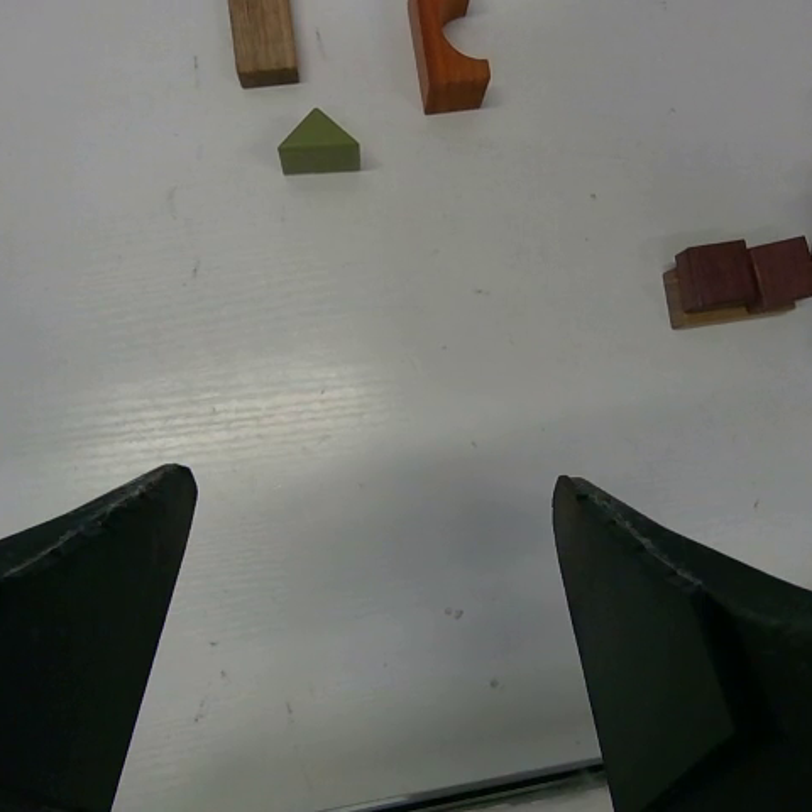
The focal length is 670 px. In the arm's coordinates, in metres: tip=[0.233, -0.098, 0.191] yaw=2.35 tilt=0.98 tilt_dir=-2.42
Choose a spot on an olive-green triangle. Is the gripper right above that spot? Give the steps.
Olive-green triangle: pixel (318, 144)
Where the gripper would land: (357, 480)
Error right in the picture ~ -0.021 m
Error up in the picture ~ 0.155 m
Picture right, in the arm's axes = (cos(yaw), sin(yaw)) = (cos(2.35), sin(2.35)) = (-0.703, 0.711)
Picture up, in the arm's axes = (-sin(yaw), cos(yaw)) = (-0.711, -0.703)
Move = error right * picture right + error up * picture up = -0.021 * (-0.703, 0.711) + 0.155 * (-0.711, -0.703) = (-0.095, -0.124) m
New position = tip + move = (0.233, -0.098) + (-0.095, -0.124) = (0.138, -0.222) m
Distance to move = sqrt((-0.095)**2 + (-0.124)**2) = 0.156 m
Lined up (within 0.02 m)? 0.156 >= 0.02, so no
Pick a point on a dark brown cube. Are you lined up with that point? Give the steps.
Dark brown cube: pixel (718, 278)
Where the gripper would land: (357, 480)
Error right in the picture ~ 0.168 m
Error up in the picture ~ 0.097 m
Picture right, in the arm's axes = (cos(yaw), sin(yaw)) = (cos(2.35), sin(2.35)) = (-0.703, 0.711)
Picture up, in the arm's axes = (-sin(yaw), cos(yaw)) = (-0.711, -0.703)
Move = error right * picture right + error up * picture up = 0.168 * (-0.703, 0.711) + 0.097 * (-0.711, -0.703) = (-0.187, 0.051) m
New position = tip + move = (0.233, -0.098) + (-0.187, 0.051) = (0.046, -0.047) m
Distance to move = sqrt((-0.187)**2 + 0.051**2) = 0.194 m
Lined up (within 0.02 m)? 0.194 >= 0.02, so no
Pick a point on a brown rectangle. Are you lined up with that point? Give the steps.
Brown rectangle: pixel (263, 24)
Where the gripper would land: (357, 480)
Error right in the picture ~ -0.049 m
Error up in the picture ~ 0.222 m
Picture right, in the arm's axes = (cos(yaw), sin(yaw)) = (cos(2.35), sin(2.35)) = (-0.703, 0.711)
Picture up, in the arm's axes = (-sin(yaw), cos(yaw)) = (-0.711, -0.703)
Move = error right * picture right + error up * picture up = -0.049 * (-0.703, 0.711) + 0.222 * (-0.711, -0.703) = (-0.123, -0.191) m
New position = tip + move = (0.233, -0.098) + (-0.123, -0.191) = (0.110, -0.289) m
Distance to move = sqrt((-0.123)**2 + (-0.191)**2) = 0.227 m
Lined up (within 0.02 m)? 0.227 >= 0.02, so no
